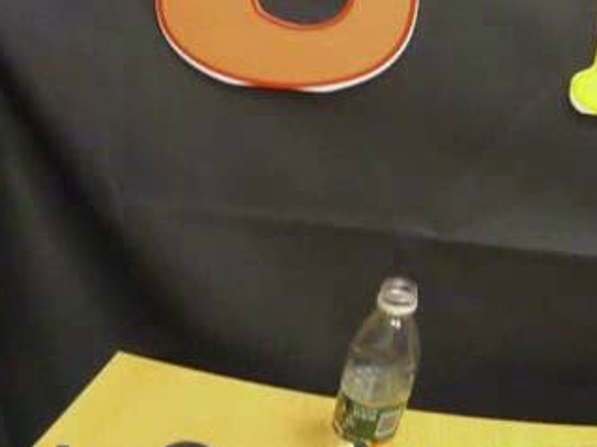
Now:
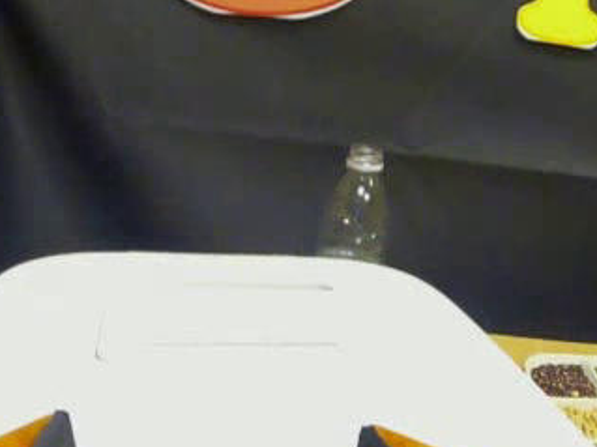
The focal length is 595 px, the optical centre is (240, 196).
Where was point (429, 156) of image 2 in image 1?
[466, 241]
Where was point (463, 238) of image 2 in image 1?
[498, 323]
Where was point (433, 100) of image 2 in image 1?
[474, 181]
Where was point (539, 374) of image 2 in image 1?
out of view
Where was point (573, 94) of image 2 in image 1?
out of view
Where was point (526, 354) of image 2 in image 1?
out of view
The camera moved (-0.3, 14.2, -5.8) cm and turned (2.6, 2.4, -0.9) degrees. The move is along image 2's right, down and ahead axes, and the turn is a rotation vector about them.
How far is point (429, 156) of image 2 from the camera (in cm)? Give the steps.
Same point in image 1: (466, 241)
Lens distortion: too large to triangulate
Depth by eye ≈ 67.8 cm
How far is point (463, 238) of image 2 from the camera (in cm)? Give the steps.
Same point in image 1: (498, 323)
Lens distortion: too large to triangulate
Depth by eye ≈ 69.0 cm
